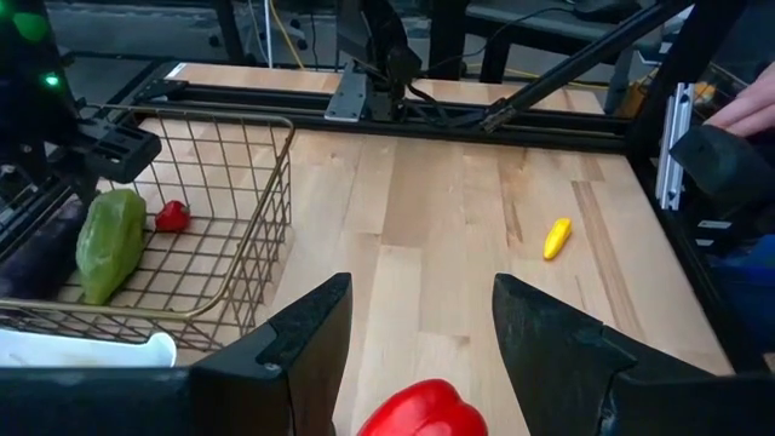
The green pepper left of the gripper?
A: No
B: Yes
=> B
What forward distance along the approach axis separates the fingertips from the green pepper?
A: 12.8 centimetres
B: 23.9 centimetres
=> B
